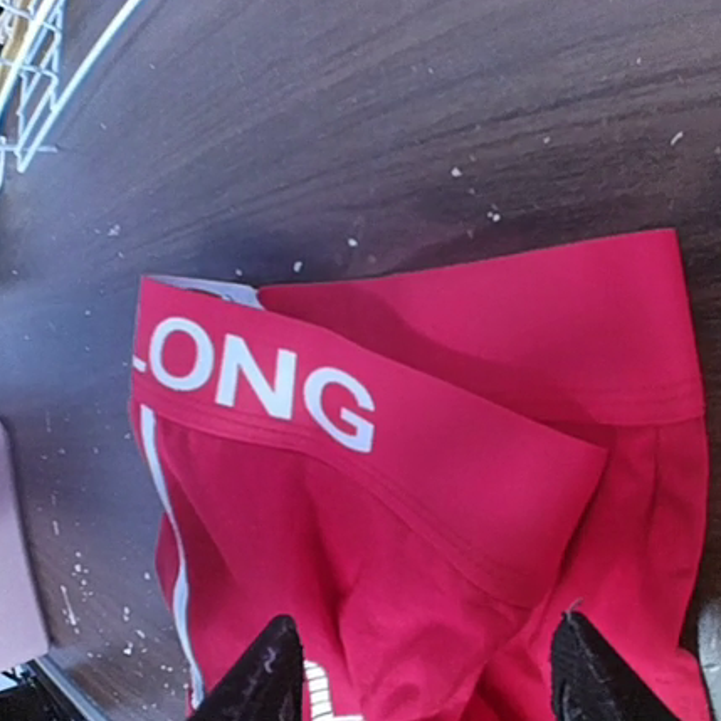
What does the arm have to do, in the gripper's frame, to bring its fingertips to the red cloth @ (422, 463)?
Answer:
0 cm left, 2 cm up, 4 cm forward.
